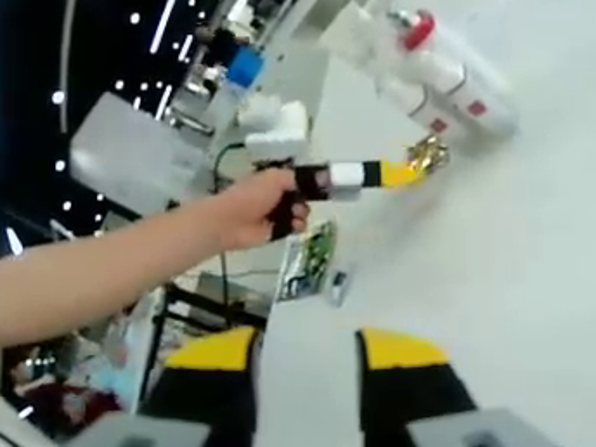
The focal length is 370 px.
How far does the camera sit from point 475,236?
29.4 cm

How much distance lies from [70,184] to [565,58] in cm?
569.9

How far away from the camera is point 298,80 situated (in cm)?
273.0

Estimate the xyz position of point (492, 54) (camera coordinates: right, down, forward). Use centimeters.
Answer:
(23.0, -19.1, 34.7)

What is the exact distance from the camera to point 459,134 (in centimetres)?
32.1

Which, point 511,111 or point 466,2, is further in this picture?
point 466,2

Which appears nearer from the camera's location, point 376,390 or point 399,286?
point 376,390

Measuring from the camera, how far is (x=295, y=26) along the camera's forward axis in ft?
8.19

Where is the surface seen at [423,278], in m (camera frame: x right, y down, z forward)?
(0.121, 0.055, 0.336)

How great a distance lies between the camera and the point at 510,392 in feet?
0.66

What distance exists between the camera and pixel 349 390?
358 millimetres

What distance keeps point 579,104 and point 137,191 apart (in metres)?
4.78

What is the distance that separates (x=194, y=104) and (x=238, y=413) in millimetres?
5419

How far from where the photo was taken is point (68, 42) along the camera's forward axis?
274.9 cm

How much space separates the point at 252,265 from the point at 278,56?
162.0cm

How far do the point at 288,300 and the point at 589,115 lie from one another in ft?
1.61

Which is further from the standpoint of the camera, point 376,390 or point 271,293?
point 271,293

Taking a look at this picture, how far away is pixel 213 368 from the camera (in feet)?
0.29

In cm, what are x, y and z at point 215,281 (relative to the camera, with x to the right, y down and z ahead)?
(-47.0, 34.1, 204.0)

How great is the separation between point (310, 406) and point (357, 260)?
194mm

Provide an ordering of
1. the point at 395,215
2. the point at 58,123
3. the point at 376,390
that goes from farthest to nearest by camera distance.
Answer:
1. the point at 58,123
2. the point at 395,215
3. the point at 376,390

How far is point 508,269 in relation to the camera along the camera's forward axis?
9.79 inches

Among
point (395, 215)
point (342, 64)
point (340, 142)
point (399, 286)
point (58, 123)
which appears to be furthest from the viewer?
point (58, 123)
